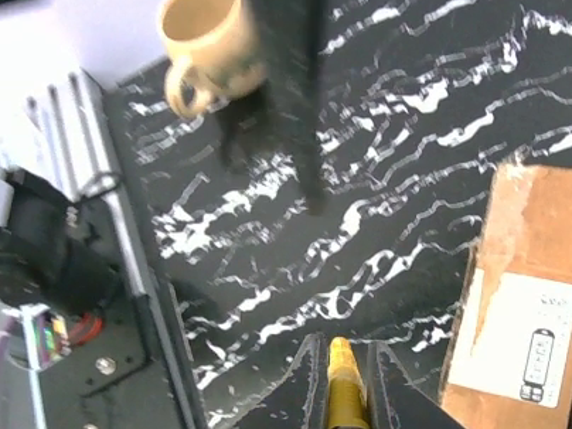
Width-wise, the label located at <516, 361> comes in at 2.5 inches.
